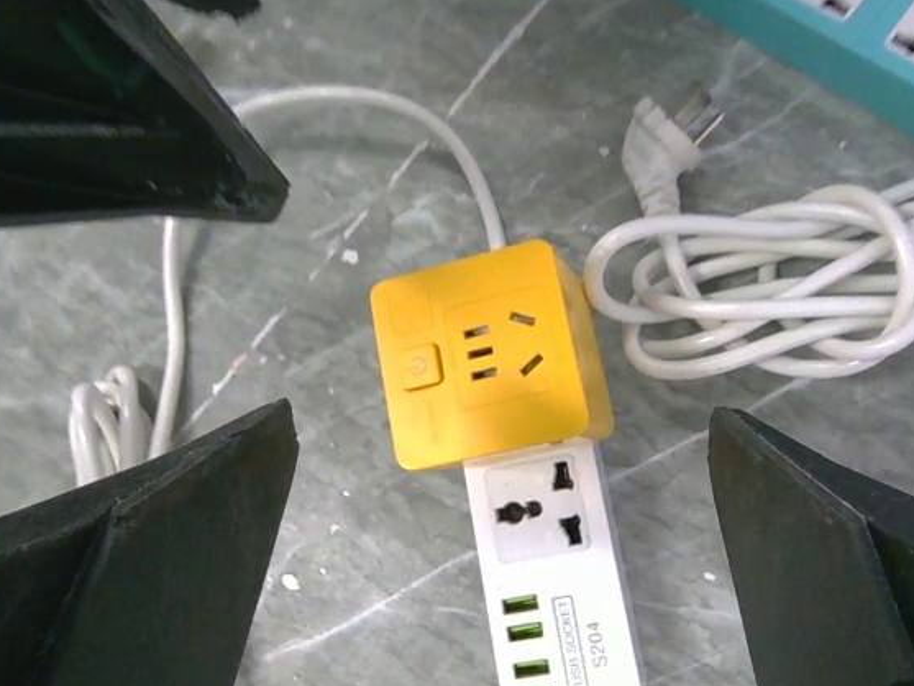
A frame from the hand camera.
> Suppose the teal power strip seen at (909, 35) stays put and the white power strip seen at (539, 493) gets nudged away from it. Seen from the camera, does the white power strip seen at (539, 493) slide right or left?
left
> If the two objects switched spots, which would shift right in the camera's view, the teal power strip seen at (909, 35) or the white power strip seen at (539, 493)?
the white power strip
